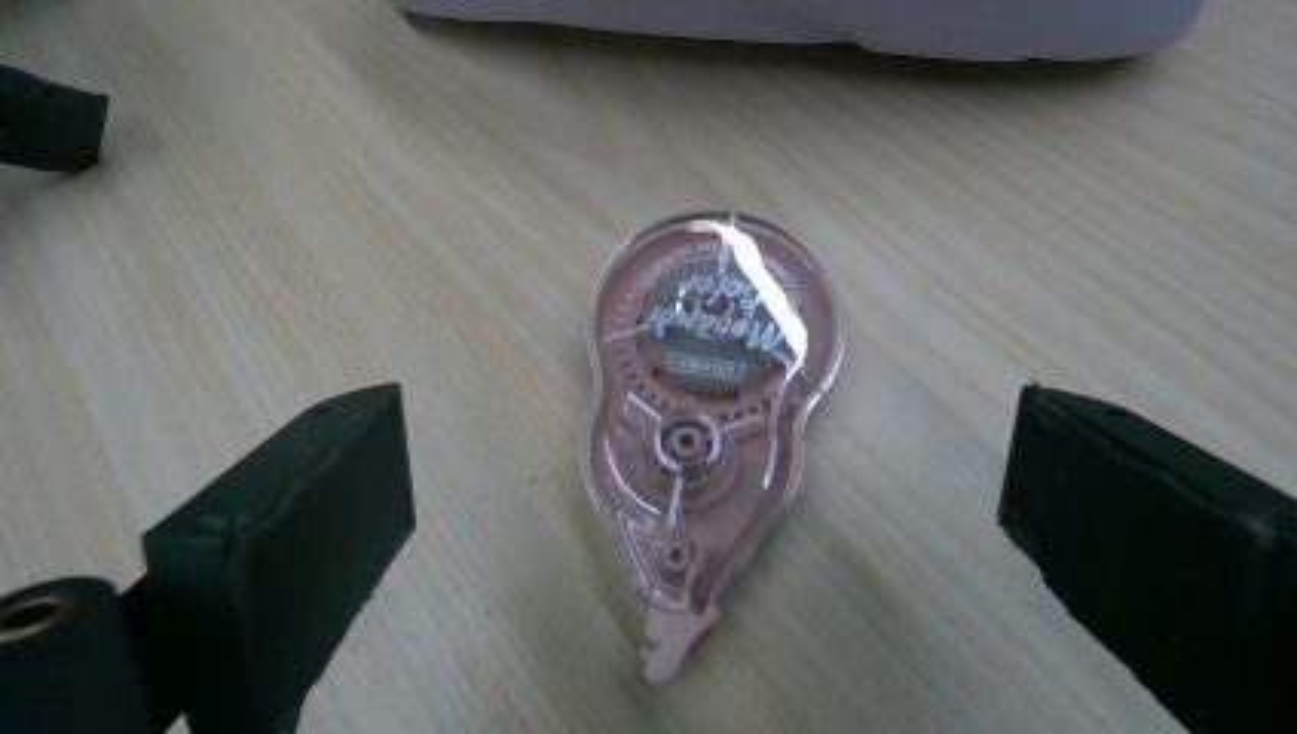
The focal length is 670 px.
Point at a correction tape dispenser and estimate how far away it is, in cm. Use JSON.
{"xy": [714, 304], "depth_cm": 13.4}
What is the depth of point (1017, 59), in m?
0.18
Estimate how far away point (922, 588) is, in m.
0.12
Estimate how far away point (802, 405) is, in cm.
12.8
